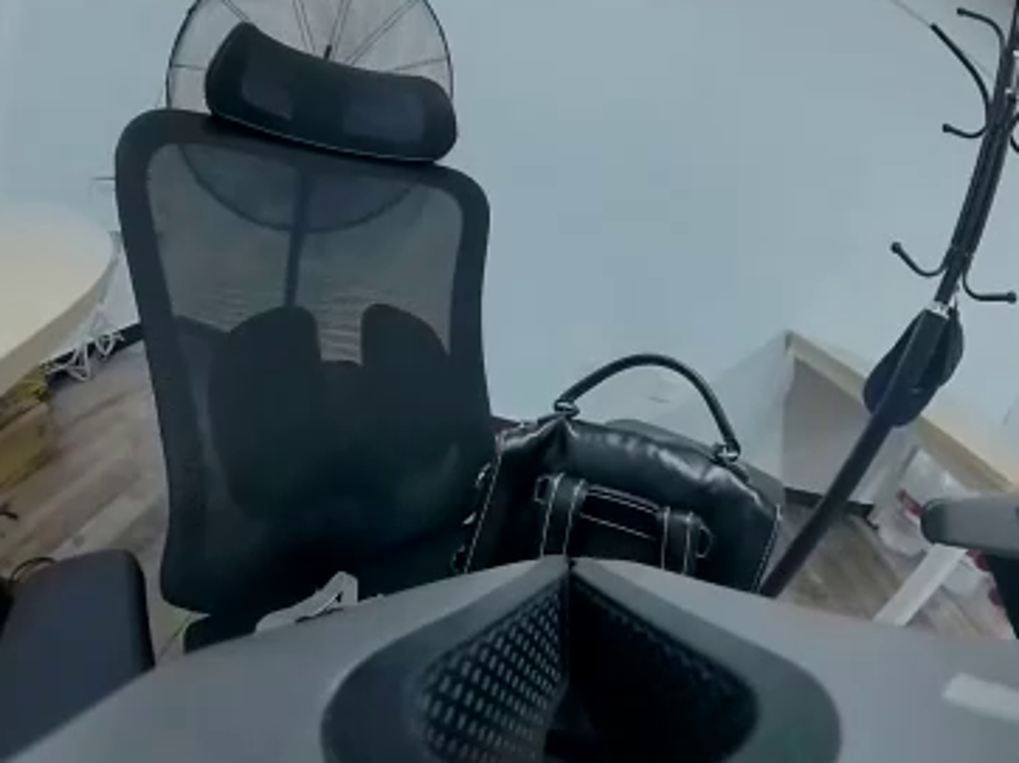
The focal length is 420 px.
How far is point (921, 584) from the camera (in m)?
0.702
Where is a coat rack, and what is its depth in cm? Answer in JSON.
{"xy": [899, 392], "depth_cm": 69.8}
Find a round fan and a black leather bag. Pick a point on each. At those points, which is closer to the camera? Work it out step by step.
Round fan: pixel (327, 1), depth ≈ 75.0 cm
Black leather bag: pixel (572, 485), depth ≈ 21.5 cm
Depths: 21.5 < 75.0
Answer: black leather bag
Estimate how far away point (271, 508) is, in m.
0.403
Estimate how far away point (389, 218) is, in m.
0.542
